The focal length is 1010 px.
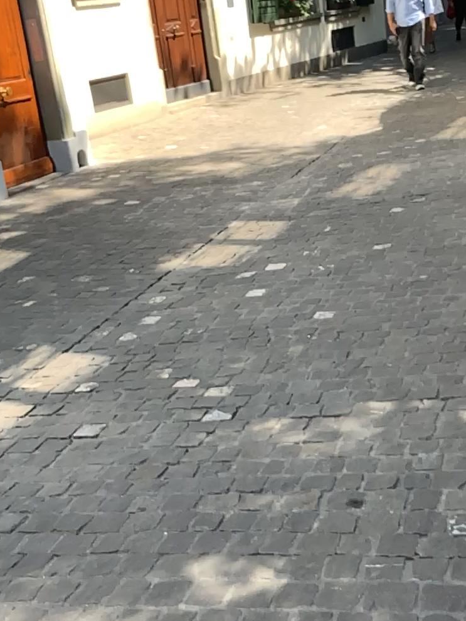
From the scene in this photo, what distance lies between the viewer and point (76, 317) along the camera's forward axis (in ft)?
16.3

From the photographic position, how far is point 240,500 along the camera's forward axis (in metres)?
2.88

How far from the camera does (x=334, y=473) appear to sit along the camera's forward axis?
2.93 m

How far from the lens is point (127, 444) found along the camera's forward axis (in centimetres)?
342

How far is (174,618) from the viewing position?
2.37 m

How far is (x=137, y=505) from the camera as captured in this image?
2.97 metres

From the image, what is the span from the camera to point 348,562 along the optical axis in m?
2.46

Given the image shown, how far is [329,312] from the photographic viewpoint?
14.4 feet

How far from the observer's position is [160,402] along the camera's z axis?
3740mm
